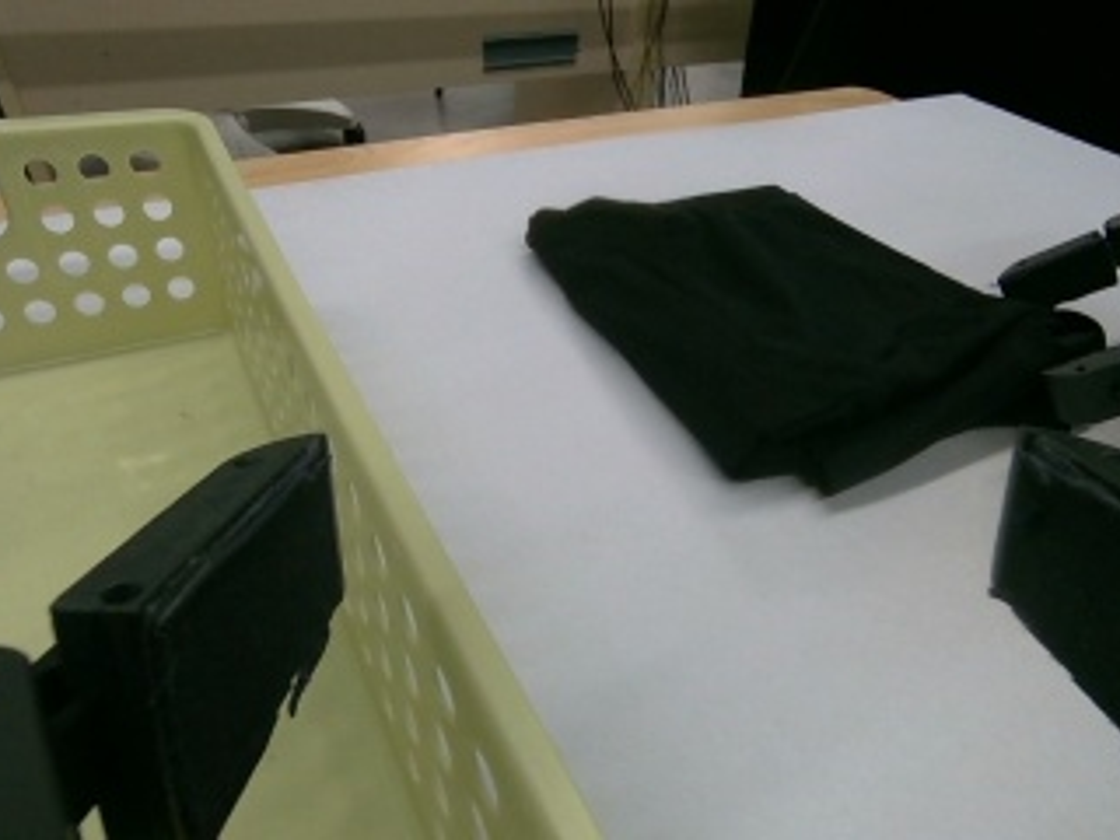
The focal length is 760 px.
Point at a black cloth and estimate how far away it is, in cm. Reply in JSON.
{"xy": [824, 358], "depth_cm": 28.8}
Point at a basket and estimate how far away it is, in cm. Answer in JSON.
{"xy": [85, 351], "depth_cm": 27.7}
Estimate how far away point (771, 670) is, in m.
0.203
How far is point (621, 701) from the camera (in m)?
0.194
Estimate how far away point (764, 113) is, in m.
0.622
